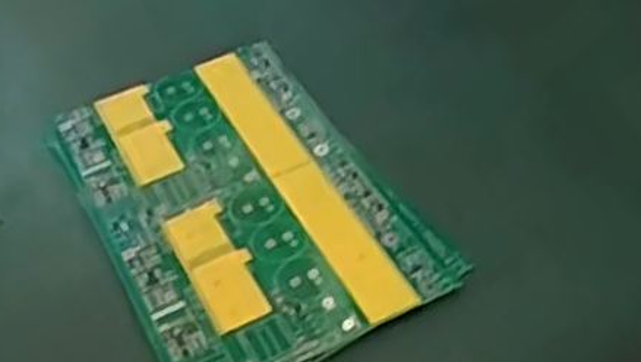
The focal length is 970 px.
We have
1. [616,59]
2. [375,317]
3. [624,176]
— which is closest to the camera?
[375,317]

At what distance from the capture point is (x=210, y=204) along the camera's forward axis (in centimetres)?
54.1

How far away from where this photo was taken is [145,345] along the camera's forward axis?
0.48 meters

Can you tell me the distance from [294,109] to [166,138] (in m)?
0.08

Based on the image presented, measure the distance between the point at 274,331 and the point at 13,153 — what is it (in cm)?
23.4

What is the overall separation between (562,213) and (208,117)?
8.75 inches

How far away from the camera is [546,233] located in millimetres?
523

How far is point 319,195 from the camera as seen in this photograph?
1.780ft

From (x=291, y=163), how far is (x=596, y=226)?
17.5cm

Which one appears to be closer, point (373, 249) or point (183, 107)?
point (373, 249)

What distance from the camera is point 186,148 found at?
58.2cm

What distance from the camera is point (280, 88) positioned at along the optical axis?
61.4 centimetres

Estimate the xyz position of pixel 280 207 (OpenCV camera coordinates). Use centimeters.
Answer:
(-2.2, 1.5, 53.8)

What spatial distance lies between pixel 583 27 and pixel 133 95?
0.29 meters

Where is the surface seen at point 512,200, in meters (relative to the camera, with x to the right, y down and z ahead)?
(0.109, 0.011, 0.542)

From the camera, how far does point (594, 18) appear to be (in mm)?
611

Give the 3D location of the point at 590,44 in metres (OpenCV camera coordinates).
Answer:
(0.169, -0.085, 0.594)

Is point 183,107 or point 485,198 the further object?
point 183,107

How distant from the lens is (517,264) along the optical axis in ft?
1.68

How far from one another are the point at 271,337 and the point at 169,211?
10.7 centimetres

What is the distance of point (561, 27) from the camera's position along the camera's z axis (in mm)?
608

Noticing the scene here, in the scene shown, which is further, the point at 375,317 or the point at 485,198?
the point at 485,198

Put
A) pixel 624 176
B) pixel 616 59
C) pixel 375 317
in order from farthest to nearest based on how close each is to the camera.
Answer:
1. pixel 616 59
2. pixel 624 176
3. pixel 375 317
